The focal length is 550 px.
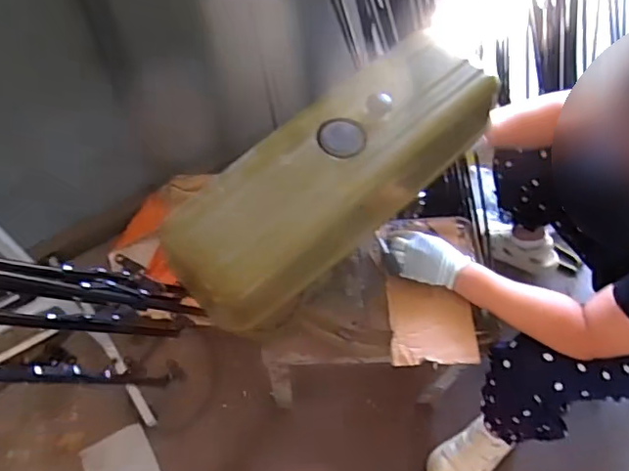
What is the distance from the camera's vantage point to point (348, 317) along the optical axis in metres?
0.97

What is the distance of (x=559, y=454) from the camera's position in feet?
4.20

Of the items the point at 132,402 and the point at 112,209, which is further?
the point at 112,209

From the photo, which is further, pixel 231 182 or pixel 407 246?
pixel 407 246

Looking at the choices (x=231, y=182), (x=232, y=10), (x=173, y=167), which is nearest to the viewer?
(x=231, y=182)

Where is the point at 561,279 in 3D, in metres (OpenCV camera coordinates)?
(0.673, 0.121, 1.495)

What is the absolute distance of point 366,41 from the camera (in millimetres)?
1164

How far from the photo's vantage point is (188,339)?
4.366 ft

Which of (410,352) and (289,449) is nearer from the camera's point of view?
(410,352)

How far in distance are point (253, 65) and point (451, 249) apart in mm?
624

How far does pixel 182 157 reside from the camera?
1389 mm

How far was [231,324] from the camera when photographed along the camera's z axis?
0.61m

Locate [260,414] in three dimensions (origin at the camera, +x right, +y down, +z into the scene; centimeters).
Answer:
(-12.9, 43.1, 132.6)

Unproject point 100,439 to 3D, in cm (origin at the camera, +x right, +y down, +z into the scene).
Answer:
(-49.7, 47.3, 128.4)

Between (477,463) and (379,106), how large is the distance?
94.3 centimetres

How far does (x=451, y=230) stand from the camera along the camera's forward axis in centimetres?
102.6

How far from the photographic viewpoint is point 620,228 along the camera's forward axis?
3.525 ft

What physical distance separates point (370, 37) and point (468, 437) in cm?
91.1

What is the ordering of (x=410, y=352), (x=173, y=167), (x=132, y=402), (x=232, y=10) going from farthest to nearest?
(x=173, y=167) → (x=132, y=402) → (x=232, y=10) → (x=410, y=352)

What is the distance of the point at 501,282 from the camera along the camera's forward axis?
3.041 ft

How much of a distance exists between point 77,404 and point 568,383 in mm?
1083

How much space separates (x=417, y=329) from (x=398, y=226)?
0.20 meters

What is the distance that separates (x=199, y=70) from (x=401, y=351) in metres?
0.77
